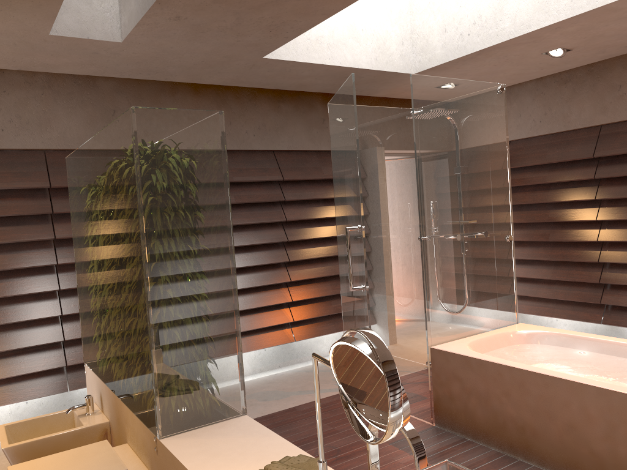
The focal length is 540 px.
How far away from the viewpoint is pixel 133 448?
2319 mm

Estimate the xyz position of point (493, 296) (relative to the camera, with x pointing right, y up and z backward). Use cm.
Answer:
(124, -42, -375)

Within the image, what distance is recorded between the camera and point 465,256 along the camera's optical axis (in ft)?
11.8

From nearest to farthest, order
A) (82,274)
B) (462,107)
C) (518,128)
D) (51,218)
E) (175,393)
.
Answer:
(175,393) < (82,274) < (462,107) < (51,218) < (518,128)

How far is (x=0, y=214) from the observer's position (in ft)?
12.4

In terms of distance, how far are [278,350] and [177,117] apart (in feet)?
11.6

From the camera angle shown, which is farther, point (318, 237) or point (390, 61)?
point (318, 237)

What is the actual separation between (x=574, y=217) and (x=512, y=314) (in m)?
1.76

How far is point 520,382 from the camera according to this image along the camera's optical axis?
286 centimetres

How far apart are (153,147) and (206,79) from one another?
2517 mm

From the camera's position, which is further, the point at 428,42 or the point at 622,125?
the point at 622,125

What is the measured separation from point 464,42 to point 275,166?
1951 millimetres

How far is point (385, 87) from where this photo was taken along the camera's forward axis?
5041 mm

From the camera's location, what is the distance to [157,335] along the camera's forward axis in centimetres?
196

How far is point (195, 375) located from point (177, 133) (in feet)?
2.97

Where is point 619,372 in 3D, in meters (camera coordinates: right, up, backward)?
(1.65, -0.74, -2.93)

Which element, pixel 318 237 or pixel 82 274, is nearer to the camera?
pixel 82 274

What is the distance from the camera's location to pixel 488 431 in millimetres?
3058

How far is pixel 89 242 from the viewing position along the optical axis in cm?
274

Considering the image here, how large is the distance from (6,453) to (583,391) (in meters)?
2.67

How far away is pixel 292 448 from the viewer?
1816mm

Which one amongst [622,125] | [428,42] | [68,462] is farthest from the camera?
[622,125]

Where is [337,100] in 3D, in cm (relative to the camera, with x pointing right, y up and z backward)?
(16, 92, -372)
